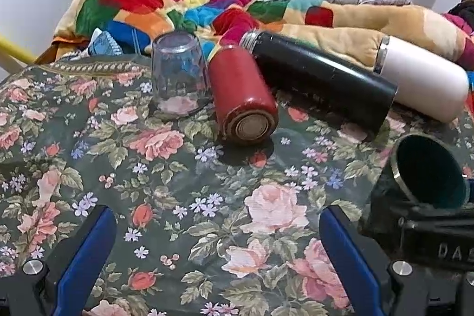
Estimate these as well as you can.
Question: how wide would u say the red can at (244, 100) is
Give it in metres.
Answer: 0.055 m.

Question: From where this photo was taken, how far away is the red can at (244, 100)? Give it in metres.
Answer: 0.253 m.

